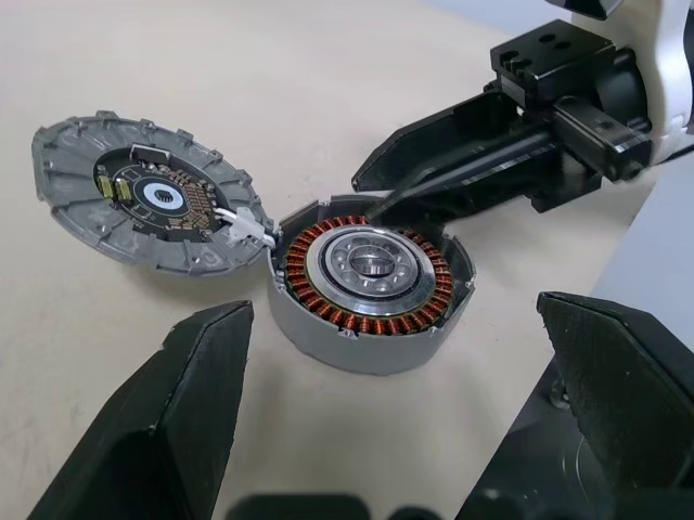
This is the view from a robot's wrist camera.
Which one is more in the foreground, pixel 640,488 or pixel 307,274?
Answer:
pixel 640,488
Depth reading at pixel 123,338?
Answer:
16.9 cm
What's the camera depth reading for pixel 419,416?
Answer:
16.9 cm
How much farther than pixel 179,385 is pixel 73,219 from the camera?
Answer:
6.2 cm
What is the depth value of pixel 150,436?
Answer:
5.9 cm
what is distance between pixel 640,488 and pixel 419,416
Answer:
10.7 cm
